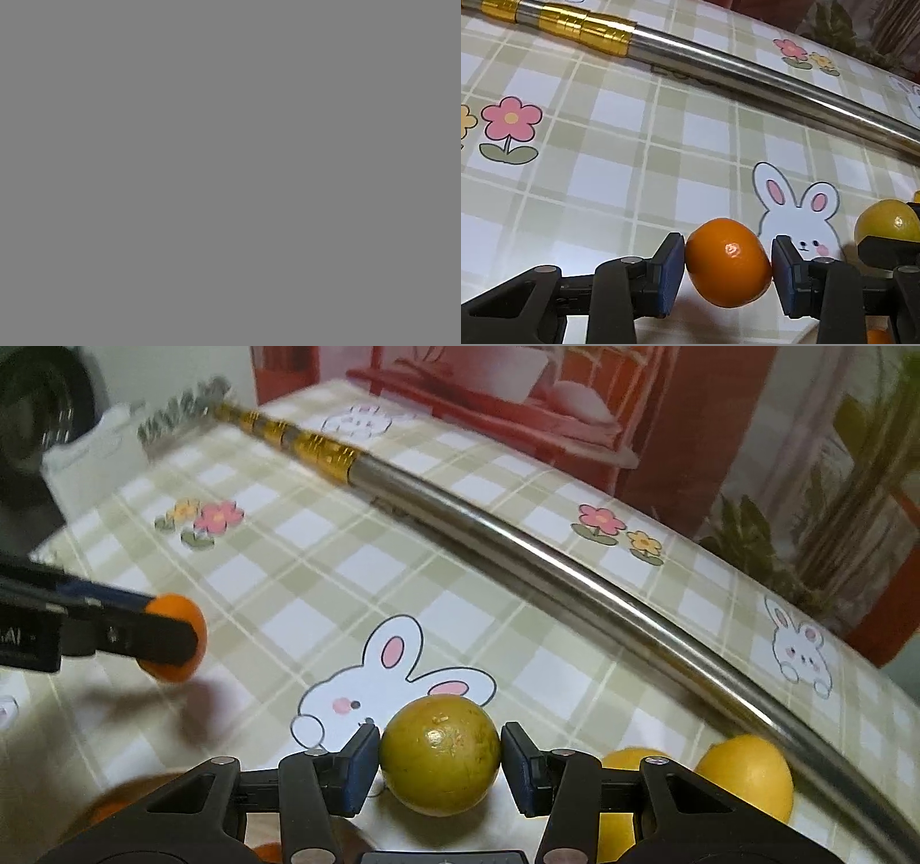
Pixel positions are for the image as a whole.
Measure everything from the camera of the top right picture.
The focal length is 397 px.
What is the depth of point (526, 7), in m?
0.28
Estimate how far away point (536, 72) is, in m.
0.26
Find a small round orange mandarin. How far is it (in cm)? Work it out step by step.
Location: (729, 262)
Endpoints: (691, 280), (761, 245)
Span in pixels = √((761 - 691)² + (280 - 245)²) = 78 px
True span ≈ 3.1 cm
Depth = focal length × true span / span in pixels = 397 × 3.1 / 78 = 15.8 cm
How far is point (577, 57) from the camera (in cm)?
28.9
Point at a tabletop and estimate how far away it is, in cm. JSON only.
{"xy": [608, 172], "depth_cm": 23.8}
